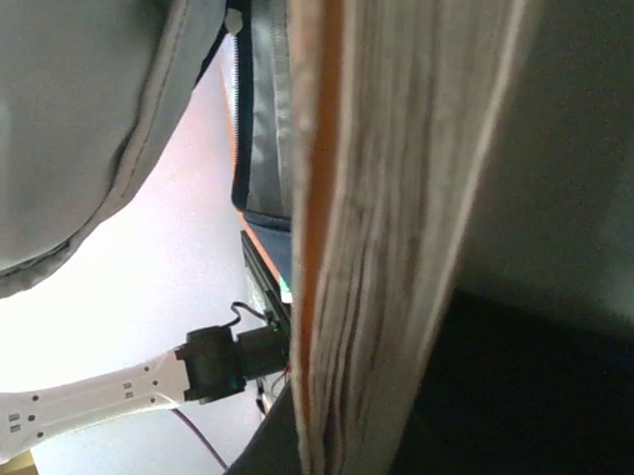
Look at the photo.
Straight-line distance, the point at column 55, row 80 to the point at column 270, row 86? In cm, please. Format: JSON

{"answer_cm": 10.8}

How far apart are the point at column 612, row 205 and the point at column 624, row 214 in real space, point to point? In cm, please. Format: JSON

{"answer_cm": 0.3}

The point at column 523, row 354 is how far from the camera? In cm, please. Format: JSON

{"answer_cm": 11.4}

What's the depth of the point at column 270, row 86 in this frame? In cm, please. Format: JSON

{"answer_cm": 24.7}

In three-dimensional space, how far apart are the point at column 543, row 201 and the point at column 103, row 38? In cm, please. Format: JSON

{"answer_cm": 15.8}

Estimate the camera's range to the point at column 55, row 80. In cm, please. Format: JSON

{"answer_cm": 16.2}

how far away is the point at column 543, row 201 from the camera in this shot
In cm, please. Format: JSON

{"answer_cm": 10.8}

